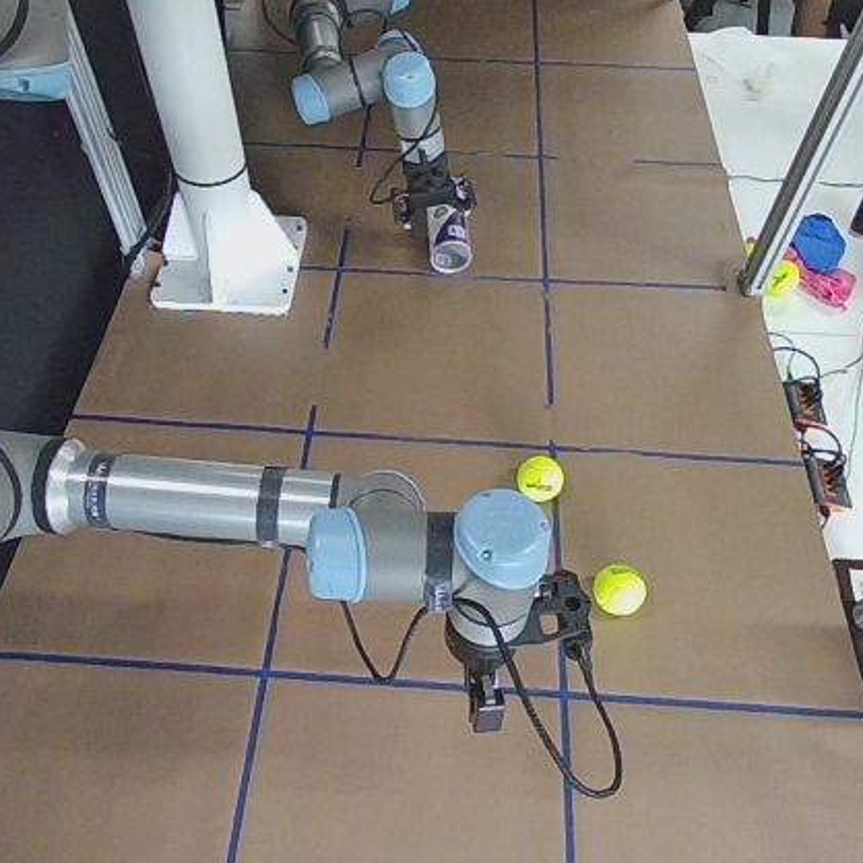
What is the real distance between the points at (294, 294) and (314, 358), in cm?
15.9
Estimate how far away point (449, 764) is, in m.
0.956
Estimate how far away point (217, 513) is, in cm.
72.4
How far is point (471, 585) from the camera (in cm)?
60.3
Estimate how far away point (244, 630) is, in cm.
105.8
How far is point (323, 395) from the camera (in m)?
1.302
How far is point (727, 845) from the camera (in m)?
0.903
